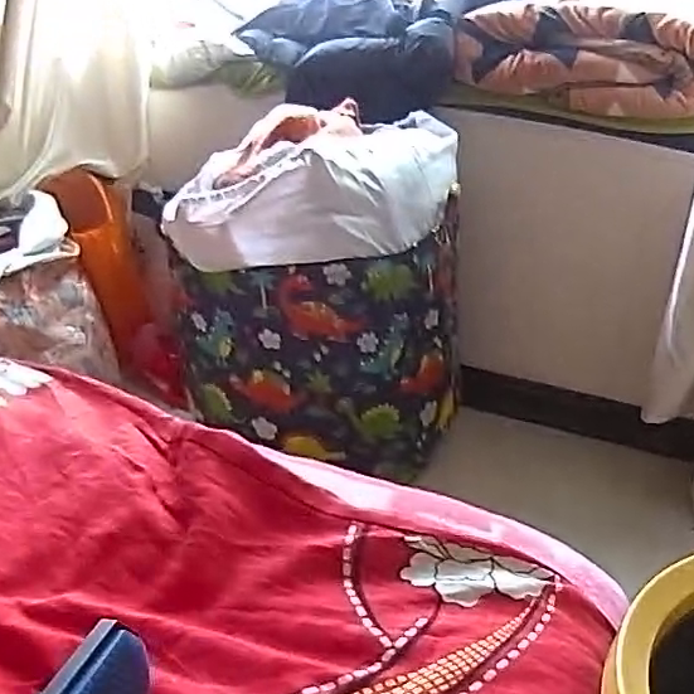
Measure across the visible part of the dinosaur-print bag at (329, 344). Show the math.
True size ≈ 50.4 cm
Opposite edges: (184, 358), (456, 333)
Size in pixels = √((456 − 184)² + (358 − 333)²) = 273 px
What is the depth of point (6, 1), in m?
1.35
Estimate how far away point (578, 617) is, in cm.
39.6
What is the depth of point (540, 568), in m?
0.41
